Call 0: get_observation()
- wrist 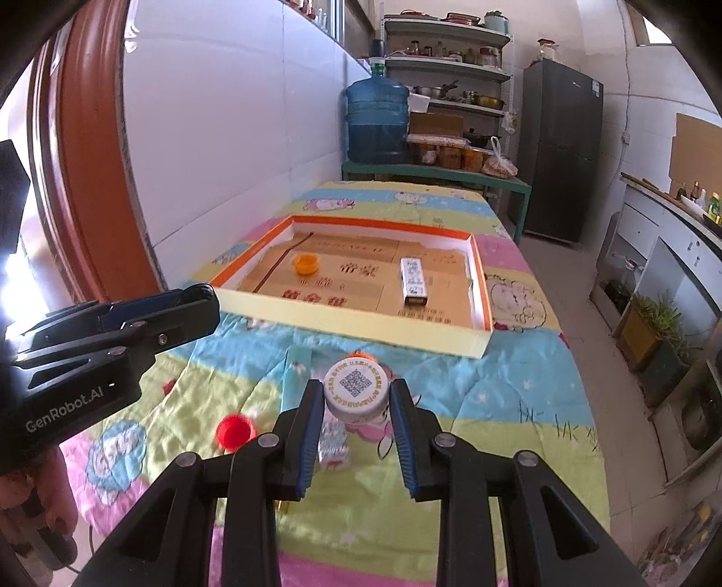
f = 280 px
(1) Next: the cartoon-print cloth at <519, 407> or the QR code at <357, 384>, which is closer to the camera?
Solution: QR code
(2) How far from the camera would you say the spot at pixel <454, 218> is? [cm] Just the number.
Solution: 53.8
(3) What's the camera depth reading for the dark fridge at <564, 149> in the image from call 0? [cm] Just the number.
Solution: 132.5
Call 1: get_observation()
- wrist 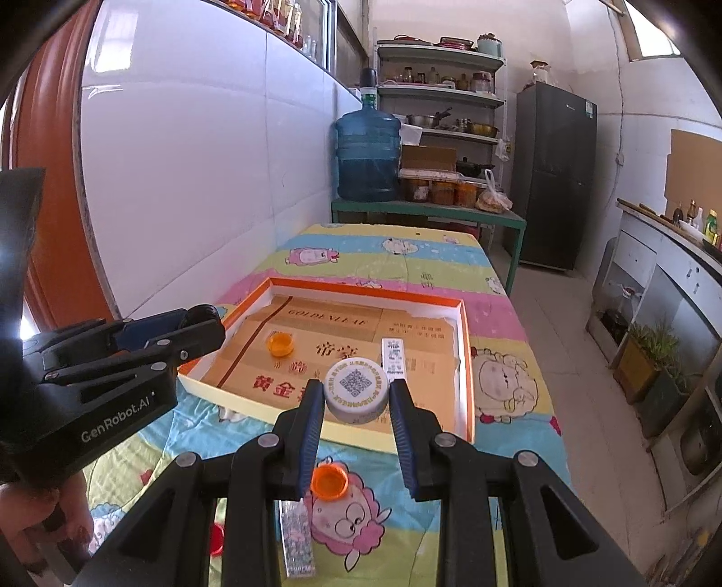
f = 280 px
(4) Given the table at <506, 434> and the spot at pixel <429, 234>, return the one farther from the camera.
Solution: spot at pixel <429, 234>
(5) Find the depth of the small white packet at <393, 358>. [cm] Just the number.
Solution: 30.0
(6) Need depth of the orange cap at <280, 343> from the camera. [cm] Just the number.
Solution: 32.0
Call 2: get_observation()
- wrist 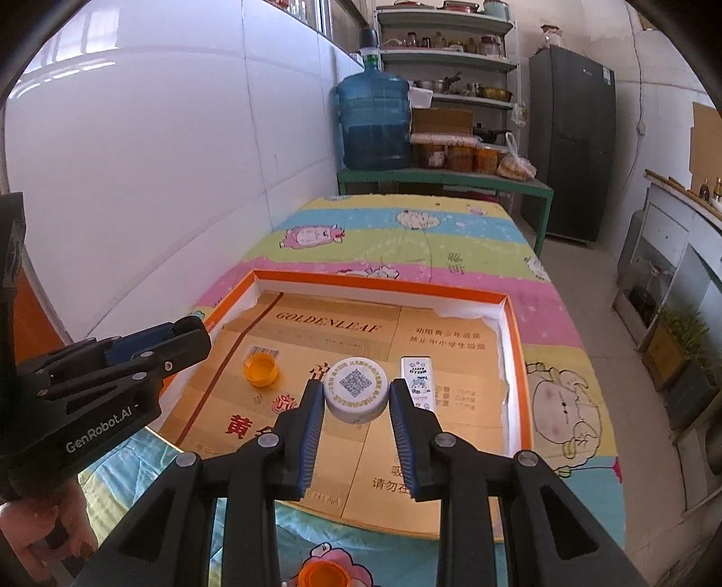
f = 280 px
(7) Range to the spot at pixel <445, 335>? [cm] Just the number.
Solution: 26.3
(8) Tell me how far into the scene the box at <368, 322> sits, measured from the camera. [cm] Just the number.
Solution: 28.6
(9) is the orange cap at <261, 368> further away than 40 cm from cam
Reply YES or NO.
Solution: NO
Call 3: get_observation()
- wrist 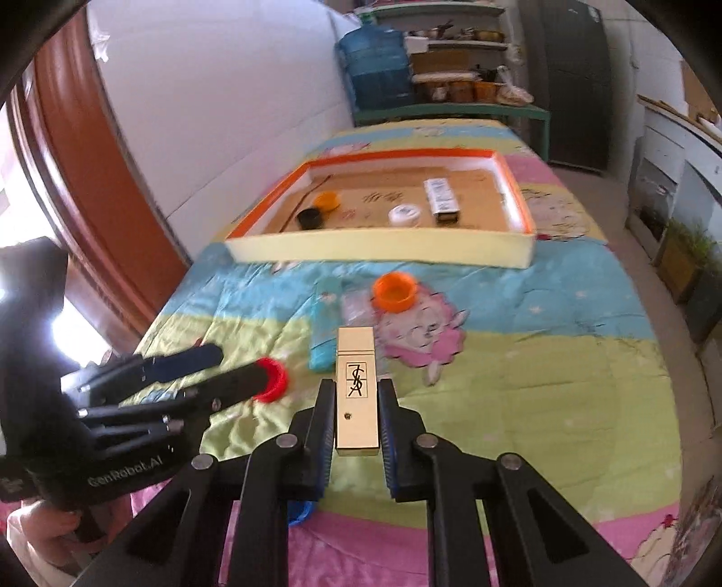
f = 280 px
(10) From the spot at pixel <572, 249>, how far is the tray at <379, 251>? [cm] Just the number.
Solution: 18.8
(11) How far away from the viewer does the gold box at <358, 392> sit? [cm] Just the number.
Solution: 11.4
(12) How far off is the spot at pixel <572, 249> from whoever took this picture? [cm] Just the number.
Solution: 19.9
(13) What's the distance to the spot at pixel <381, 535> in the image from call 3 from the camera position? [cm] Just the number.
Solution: 10.5
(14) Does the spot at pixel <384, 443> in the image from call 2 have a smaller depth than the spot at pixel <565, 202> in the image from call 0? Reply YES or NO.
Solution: YES
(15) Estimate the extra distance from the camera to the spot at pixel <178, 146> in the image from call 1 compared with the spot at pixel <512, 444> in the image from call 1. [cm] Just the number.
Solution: 6.5
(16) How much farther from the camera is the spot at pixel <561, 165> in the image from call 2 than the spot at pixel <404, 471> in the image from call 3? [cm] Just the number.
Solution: 122.4
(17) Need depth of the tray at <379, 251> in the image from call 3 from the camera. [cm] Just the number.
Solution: 23.0
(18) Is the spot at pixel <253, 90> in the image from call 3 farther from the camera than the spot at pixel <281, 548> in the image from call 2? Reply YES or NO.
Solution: YES
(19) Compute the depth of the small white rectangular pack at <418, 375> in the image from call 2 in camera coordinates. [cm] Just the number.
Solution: 21.1
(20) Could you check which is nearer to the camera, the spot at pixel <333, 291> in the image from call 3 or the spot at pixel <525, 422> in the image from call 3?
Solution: spot at pixel <525, 422> in the image from call 3
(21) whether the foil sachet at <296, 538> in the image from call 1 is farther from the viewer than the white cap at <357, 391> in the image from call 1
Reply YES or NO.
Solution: YES
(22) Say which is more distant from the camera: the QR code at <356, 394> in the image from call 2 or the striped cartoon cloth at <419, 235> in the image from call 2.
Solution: striped cartoon cloth
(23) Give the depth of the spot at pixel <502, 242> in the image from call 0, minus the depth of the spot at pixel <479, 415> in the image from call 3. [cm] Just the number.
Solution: 31.4
